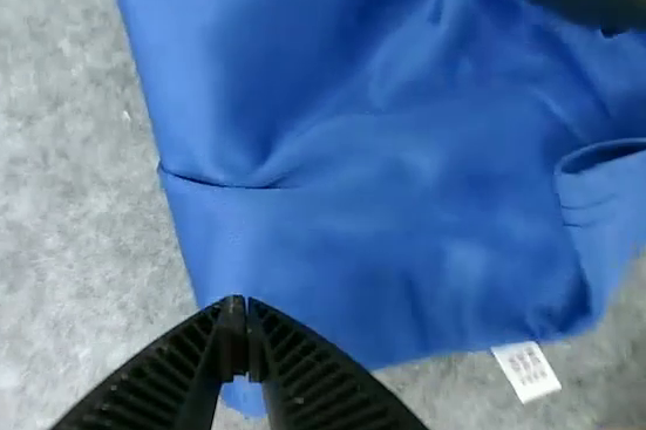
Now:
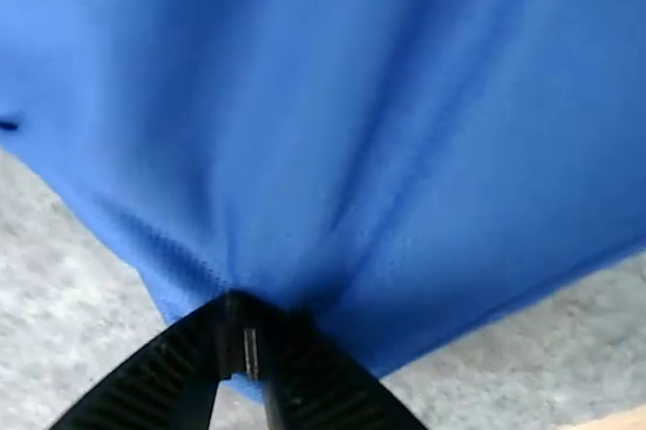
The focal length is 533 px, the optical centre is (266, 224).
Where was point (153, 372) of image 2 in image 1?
on the gripper
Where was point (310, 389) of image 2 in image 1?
on the gripper
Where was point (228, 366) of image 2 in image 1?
on the gripper
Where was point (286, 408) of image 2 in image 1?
on the gripper
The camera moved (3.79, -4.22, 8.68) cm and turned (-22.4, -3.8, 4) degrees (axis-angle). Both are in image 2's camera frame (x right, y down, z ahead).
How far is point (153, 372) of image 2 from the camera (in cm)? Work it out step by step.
In image 1: it moves with the camera, so can't triangulate
Estimated depth ~ 10.0 cm
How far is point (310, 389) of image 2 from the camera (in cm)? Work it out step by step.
In image 1: it moves with the camera, so can't triangulate
Estimated depth ~ 9.5 cm
